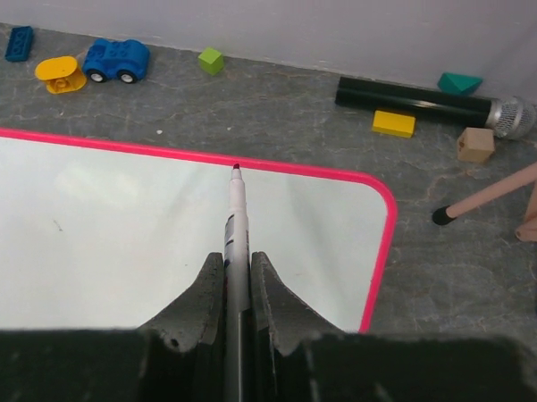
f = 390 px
Q1. Teleop here, how wide is the blue toy car so I can set the jaws?
1) 8 centimetres
2) 5 centimetres
A1. 2

Q2. How big is the blue toy car along its longest side?
1) 6 centimetres
2) 9 centimetres
3) 3 centimetres
A2. 2

Q3. Is the whiteboard farther from the camera than the blue toy car, or is it the other way around?
1) the blue toy car
2) the whiteboard
A3. 1

Q4. Give me the depth of the marker at (236, 228).
1) 123 centimetres
2) 31 centimetres
3) 62 centimetres
4) 15 centimetres
A4. 4

